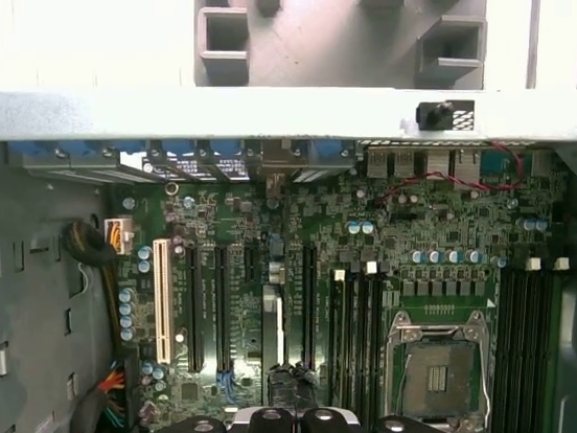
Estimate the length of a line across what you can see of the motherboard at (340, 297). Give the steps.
True span ~ 31.0 cm
Endpoints: (120, 295), (552, 299)
Span in pixels = sqrt((552 - 120)**2 + (299 - 295)**2) = 432 px
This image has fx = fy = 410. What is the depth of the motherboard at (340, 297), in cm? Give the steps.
Distance from the camera = focal length * true span / span in pixels = 410 * 31.0 / 432 = 29.4 cm
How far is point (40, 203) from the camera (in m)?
0.204
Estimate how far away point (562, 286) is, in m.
0.296
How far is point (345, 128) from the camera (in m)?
0.136
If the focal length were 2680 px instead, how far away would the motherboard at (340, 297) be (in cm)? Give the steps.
Distance from the camera = focal length * true span / span in pixels = 2680 * 31.0 / 432 = 192.3 cm
